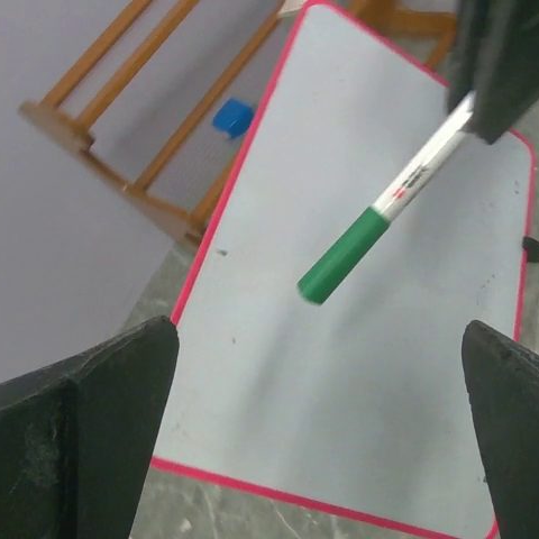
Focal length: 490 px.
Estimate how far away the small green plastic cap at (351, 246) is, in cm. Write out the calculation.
Actual size ≈ 4.0 cm
Edges: (306, 297), (380, 215)
Size in the image = √((380 - 306)² + (297 - 215)²) = 110 px
Depth = focal length × actual size / size in the image = 490 × 4.0 / 110 = 17.8 cm
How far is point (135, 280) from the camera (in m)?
0.728
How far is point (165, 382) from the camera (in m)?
0.140
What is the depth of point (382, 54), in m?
0.467
